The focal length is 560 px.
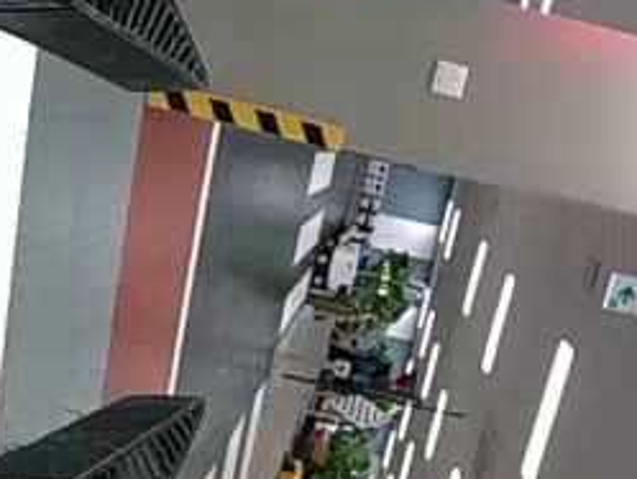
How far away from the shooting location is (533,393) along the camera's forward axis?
15.779ft

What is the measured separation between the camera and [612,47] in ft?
6.579

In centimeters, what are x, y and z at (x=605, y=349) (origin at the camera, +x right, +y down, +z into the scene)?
(195.1, 75.5, 351.8)

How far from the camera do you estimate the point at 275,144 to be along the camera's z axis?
4.821 m

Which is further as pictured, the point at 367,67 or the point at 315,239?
the point at 315,239

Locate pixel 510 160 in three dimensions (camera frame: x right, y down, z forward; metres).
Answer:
(0.766, -0.319, 2.128)

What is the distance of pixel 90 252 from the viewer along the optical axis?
222.5 centimetres

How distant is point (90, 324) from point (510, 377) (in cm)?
457.7

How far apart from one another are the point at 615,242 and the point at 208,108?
2999mm

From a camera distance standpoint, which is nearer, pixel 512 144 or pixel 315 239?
pixel 512 144

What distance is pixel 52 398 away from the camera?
7.249 feet

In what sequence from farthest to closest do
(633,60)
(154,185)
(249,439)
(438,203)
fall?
1. (438,203)
2. (249,439)
3. (154,185)
4. (633,60)

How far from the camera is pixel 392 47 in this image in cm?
214.4

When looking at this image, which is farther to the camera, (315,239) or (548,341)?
(315,239)

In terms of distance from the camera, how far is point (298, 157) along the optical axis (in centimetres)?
578.2

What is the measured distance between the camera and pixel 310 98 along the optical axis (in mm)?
2223

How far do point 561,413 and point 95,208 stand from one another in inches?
139.93

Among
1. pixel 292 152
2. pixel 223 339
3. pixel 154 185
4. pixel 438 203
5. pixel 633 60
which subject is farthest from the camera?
pixel 438 203

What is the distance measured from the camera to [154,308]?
3.168 metres

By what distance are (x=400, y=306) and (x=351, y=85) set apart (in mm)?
8039

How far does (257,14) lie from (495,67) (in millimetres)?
947

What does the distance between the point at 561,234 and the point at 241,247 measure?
9.730ft

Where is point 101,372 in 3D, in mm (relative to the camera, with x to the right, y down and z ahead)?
(-911, 570, 2525)
